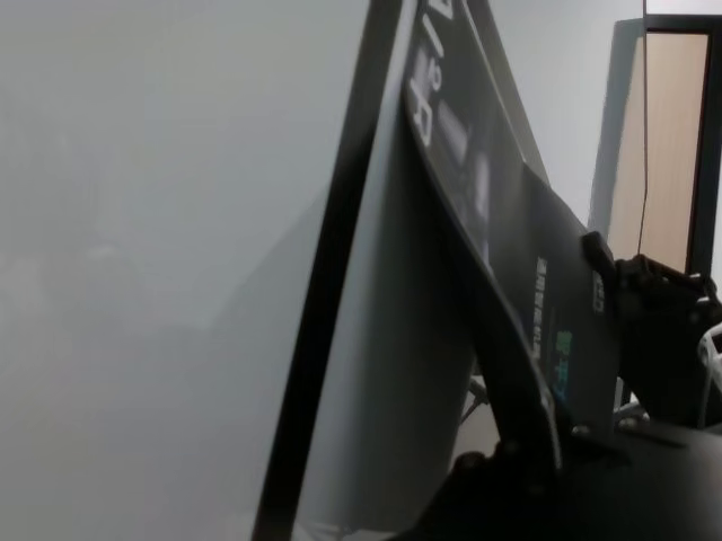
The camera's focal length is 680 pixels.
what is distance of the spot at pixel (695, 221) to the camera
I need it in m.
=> 1.670
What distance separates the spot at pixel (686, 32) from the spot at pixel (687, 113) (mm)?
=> 215
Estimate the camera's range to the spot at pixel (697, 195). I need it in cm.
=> 167.6
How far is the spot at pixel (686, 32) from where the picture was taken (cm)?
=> 173.0
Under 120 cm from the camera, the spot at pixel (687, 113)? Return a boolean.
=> False
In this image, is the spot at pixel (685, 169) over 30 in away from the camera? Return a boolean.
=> True
